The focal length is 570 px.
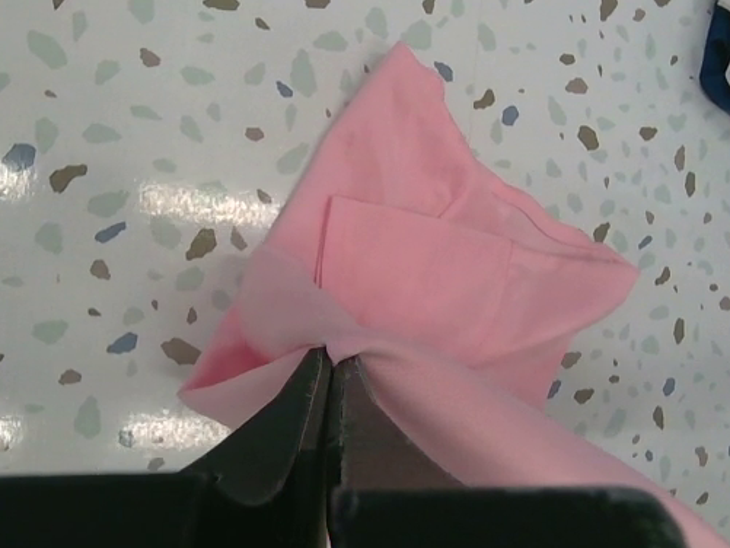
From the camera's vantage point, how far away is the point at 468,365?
359 mm

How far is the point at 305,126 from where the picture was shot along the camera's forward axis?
329 millimetres

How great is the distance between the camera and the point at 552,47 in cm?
39.9

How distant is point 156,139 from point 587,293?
295mm

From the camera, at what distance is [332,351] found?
139 millimetres

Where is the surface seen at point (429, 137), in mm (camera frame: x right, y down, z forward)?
(40, -85, 355)

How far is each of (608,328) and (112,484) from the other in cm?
43.8

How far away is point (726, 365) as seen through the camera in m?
0.48

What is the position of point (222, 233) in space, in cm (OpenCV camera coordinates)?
(-7.8, -2.2, 31.1)

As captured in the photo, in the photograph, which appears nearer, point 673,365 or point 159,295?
point 159,295

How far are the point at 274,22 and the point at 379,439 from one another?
0.29m

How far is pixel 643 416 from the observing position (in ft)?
1.44

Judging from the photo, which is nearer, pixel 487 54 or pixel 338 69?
pixel 338 69

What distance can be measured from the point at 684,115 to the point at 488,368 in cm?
27.3

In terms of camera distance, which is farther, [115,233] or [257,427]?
[115,233]

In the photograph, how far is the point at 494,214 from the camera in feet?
1.22

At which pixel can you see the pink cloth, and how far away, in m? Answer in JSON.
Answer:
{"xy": [459, 265], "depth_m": 0.359}

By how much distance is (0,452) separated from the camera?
0.27 m
